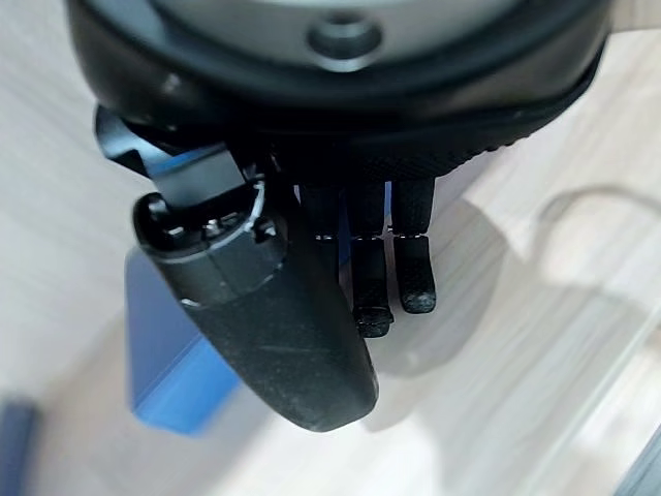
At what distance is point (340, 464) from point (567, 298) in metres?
0.11

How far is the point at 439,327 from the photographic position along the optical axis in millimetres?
141

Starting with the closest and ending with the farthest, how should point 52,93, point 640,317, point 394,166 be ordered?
point 394,166
point 640,317
point 52,93

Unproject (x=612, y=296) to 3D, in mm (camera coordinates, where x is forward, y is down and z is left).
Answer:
(110, 13, -99)

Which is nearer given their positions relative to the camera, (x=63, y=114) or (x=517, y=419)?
(x=517, y=419)

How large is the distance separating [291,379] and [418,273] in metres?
0.08

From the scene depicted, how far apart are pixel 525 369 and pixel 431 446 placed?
1.77 inches

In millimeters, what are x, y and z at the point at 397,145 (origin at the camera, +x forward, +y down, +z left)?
(62, -22, -13)

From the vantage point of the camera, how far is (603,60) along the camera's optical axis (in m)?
0.16

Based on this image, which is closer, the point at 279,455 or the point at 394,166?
the point at 394,166

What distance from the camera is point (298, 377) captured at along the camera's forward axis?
2.94 inches

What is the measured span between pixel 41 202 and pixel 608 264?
0.54 metres

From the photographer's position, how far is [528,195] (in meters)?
0.15

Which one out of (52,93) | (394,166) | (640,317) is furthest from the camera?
(52,93)

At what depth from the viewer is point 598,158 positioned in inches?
5.48

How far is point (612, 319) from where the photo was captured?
0.349 ft

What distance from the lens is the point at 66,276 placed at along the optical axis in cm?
42.9

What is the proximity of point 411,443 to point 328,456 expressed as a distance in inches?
1.52

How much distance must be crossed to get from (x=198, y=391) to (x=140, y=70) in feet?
0.59

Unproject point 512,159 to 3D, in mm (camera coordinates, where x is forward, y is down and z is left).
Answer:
(163, -51, -95)

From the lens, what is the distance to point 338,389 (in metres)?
0.08

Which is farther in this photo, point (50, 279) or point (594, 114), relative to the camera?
point (50, 279)

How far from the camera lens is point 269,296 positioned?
0.200 feet
